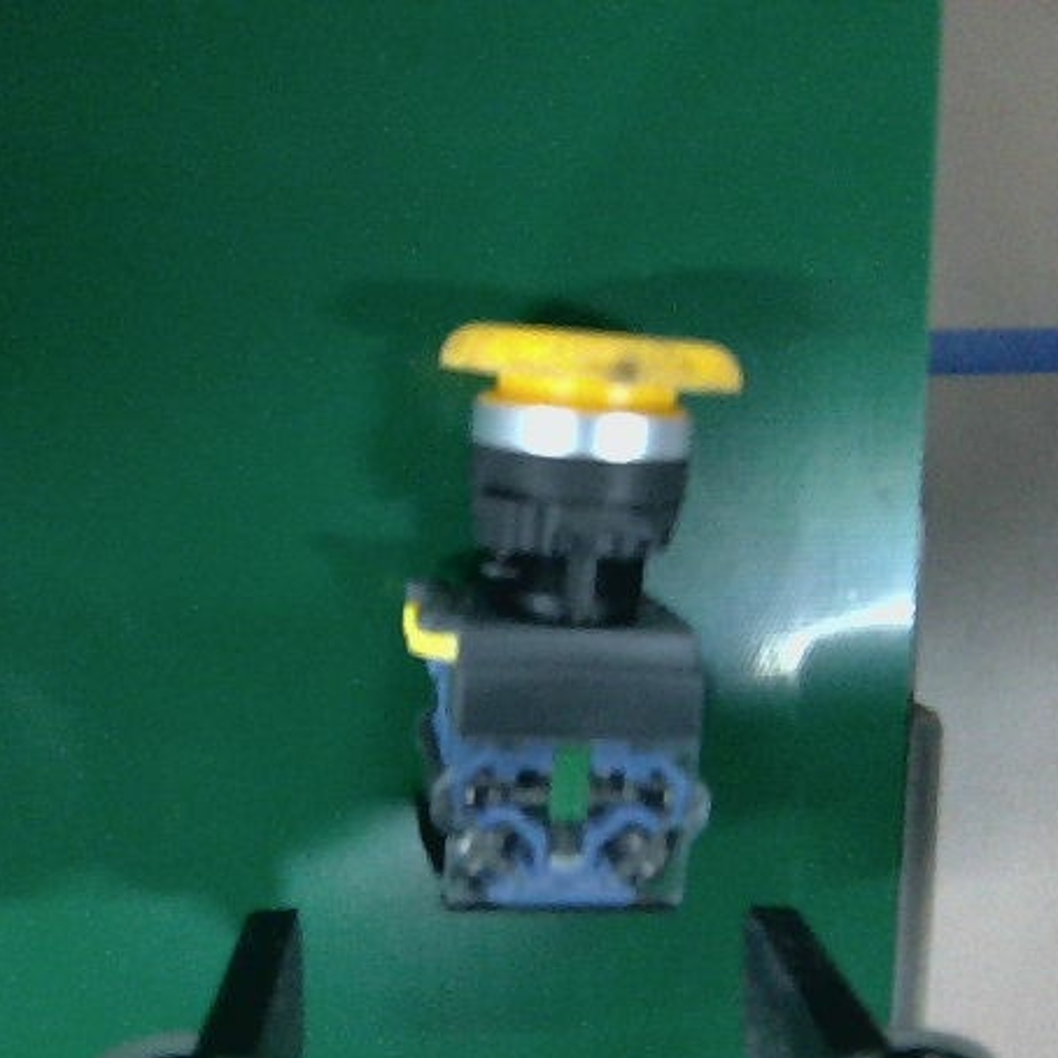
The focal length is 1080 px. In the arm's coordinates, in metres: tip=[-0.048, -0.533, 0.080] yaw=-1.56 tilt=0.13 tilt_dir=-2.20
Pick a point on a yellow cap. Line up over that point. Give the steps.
Yellow cap: at (588, 371)
Spot straight below the gripper: (517, 913)
Error right in the image ≈ 0.005 m
Error up in the image ≈ 0.085 m
Image right, in the arm's axes = (cos(yaw), sin(yaw)) = (cos(-1.56), sin(-1.56)) = (0.011, -1.000)
Image up, in the arm's axes = (-sin(yaw), cos(yaw)) = (1.000, 0.011)
Move = error right * image right + error up * image up = 0.005 * (0.011, -1.000) + 0.085 * (1.000, 0.011) = (0.085, -0.004) m
Target = tip + move = (-0.048, -0.533) + (0.085, -0.004) = (0.037, -0.537) m
Distance to move = sqrt(0.085^2 + (-0.004)^2) = 0.085 m
Lined up to begin with (within 0.02 m)? 0.085 >= 0.02, so no
